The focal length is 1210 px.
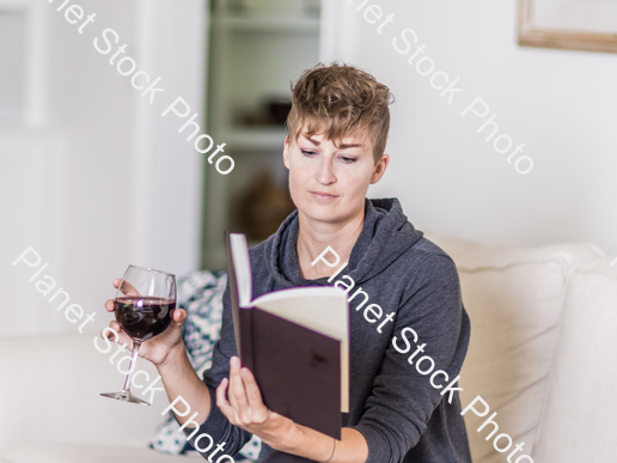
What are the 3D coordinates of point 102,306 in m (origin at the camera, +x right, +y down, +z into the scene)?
(-0.67, 0.25, 3.91)

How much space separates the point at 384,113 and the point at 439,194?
1349 millimetres

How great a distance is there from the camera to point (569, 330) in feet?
6.83

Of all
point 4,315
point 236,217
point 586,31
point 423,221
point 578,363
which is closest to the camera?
point 578,363

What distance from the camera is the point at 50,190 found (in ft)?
12.6

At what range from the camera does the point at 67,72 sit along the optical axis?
3.87m

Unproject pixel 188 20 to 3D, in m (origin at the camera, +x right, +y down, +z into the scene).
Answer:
(-0.39, -0.67, 3.87)

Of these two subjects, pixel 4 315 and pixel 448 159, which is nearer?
pixel 448 159

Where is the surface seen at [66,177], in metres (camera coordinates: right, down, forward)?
(-0.78, -0.17, 3.87)

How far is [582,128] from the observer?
263cm

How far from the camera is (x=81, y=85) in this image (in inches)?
152

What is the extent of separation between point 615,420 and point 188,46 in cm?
230

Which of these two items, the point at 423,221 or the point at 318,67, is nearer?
the point at 318,67

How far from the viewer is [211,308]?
257cm

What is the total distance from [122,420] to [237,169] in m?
2.10

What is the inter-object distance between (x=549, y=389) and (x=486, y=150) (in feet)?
2.98

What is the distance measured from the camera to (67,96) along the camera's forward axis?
3867 millimetres

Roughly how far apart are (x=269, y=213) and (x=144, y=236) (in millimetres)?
815

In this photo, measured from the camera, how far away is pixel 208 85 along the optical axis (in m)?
4.32

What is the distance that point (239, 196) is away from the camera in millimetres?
4533

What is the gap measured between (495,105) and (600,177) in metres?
0.38

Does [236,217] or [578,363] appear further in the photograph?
[236,217]

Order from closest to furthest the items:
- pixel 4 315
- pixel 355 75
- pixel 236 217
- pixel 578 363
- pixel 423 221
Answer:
pixel 355 75 < pixel 578 363 < pixel 423 221 < pixel 4 315 < pixel 236 217
